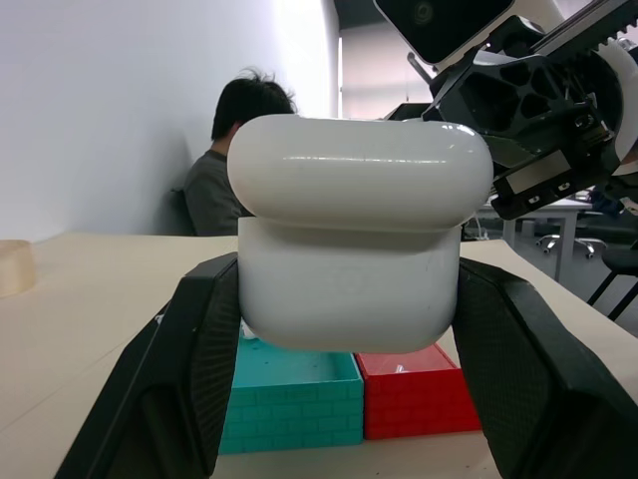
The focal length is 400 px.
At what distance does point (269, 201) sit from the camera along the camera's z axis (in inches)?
3.02

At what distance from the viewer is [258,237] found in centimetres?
8.5

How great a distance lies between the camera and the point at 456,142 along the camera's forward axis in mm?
76

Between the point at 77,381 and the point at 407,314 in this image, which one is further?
the point at 77,381

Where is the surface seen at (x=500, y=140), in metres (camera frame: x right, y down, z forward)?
(0.051, -0.028, 0.106)

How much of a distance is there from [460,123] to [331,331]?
0.064 metres

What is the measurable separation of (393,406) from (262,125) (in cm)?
18.1

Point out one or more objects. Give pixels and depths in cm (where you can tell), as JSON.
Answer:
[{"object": "person", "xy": [224, 166]}, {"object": "white case", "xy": [351, 284], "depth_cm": 8.4}]

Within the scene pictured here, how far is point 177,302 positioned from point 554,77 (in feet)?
0.370

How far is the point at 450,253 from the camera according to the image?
0.085 metres

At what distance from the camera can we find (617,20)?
0.334ft

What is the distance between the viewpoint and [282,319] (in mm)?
86

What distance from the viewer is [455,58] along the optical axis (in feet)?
0.501

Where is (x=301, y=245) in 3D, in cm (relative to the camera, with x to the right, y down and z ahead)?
(-0.3, 0.1, 8.5)

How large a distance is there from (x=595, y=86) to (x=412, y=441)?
19.5 centimetres

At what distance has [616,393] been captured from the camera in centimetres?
5.9

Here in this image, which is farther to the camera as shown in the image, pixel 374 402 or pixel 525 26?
pixel 374 402

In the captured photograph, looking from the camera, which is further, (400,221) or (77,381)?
(77,381)
